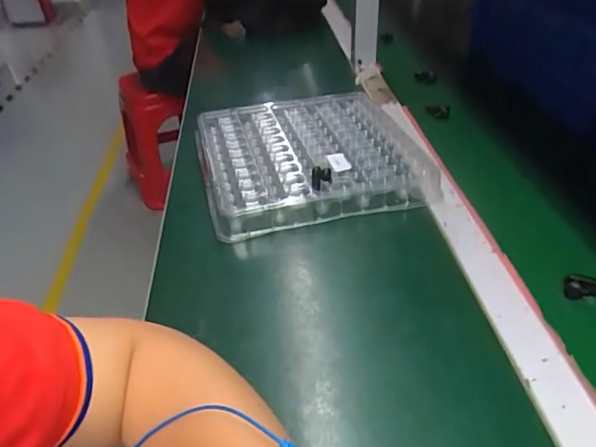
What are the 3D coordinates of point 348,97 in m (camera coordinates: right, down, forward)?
(0.074, -0.181, 0.712)

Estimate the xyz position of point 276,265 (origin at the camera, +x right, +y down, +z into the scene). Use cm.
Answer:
(-2.1, 4.2, 48.4)

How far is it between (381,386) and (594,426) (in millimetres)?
148

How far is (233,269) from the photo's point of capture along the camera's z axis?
0.492 meters

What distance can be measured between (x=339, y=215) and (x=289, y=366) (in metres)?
0.197

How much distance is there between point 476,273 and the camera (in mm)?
465

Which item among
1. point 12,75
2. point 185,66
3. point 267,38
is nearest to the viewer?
point 267,38

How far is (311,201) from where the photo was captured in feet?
1.716

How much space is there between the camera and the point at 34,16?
216.7 centimetres

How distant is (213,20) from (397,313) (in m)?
0.817

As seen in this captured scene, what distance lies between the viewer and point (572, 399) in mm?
352

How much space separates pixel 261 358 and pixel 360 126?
369 millimetres

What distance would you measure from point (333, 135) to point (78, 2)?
224.2 centimetres

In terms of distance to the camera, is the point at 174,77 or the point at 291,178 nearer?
the point at 291,178

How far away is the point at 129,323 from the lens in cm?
33.0

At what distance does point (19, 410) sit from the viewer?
0.235m

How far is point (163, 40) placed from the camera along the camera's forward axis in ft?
3.962

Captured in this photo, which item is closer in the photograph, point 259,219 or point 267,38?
point 259,219

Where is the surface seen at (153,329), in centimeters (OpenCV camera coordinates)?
(-9.8, 7.1, 33.1)

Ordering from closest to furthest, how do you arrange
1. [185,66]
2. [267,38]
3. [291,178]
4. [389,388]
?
[389,388] < [291,178] < [267,38] < [185,66]

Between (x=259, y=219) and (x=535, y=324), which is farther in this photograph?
(x=259, y=219)

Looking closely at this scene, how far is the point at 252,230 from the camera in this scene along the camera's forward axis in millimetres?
510

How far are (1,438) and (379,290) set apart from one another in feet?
1.001
